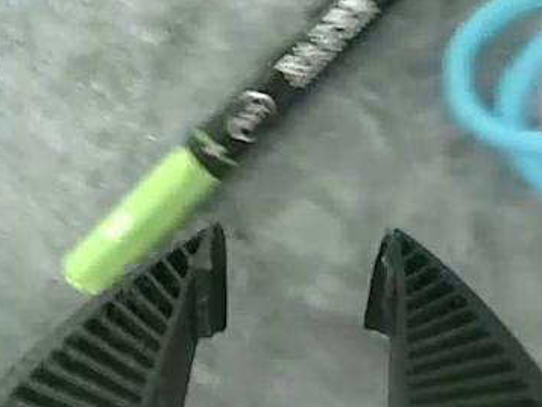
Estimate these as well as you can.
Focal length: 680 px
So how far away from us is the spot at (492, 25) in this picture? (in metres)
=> Around 0.148 m.
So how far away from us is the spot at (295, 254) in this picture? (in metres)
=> Around 0.158 m.
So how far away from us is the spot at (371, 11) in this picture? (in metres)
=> Around 0.149 m.
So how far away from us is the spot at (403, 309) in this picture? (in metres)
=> Around 0.112 m.
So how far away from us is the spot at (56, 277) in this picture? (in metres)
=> Around 0.169 m.
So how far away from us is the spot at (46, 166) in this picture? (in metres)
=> Around 0.169 m.
